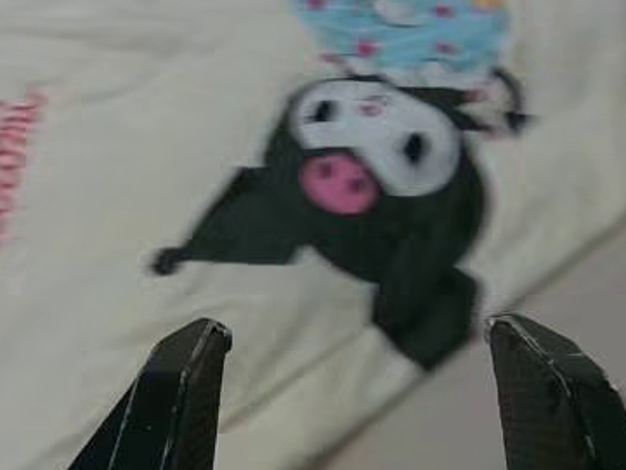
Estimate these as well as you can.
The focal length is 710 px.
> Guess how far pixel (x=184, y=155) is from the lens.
42.4 centimeters.
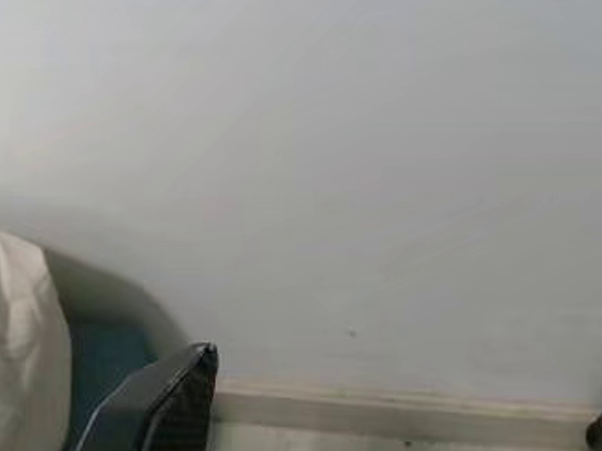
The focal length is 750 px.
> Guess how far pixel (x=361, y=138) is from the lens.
52.9 centimeters.
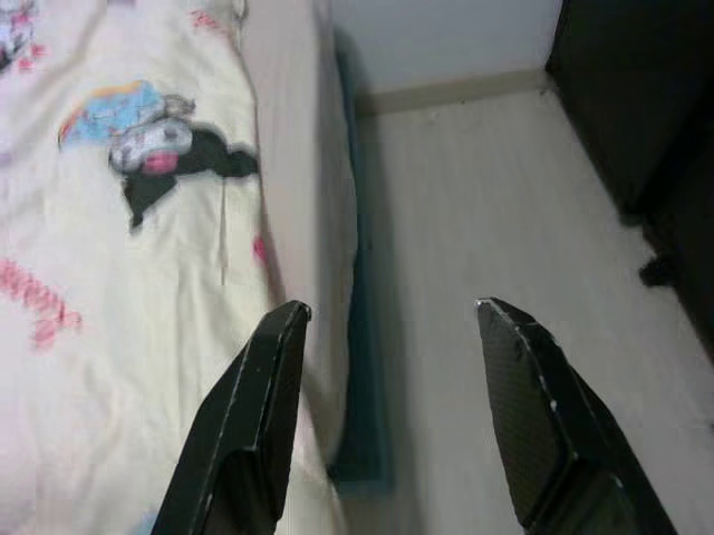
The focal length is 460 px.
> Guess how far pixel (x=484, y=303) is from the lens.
11.1 centimeters.
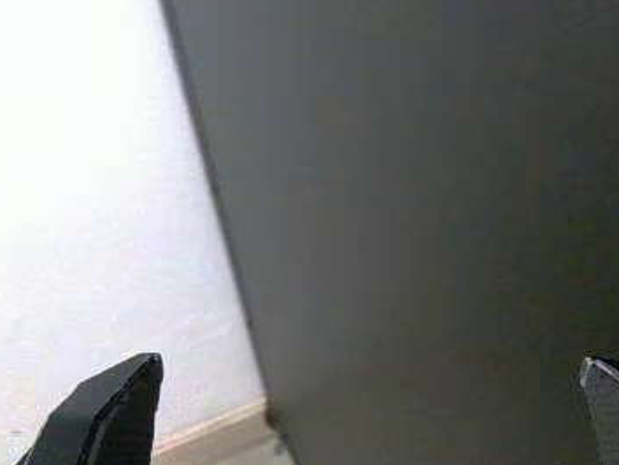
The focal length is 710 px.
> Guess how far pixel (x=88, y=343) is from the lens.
67.7 centimeters.
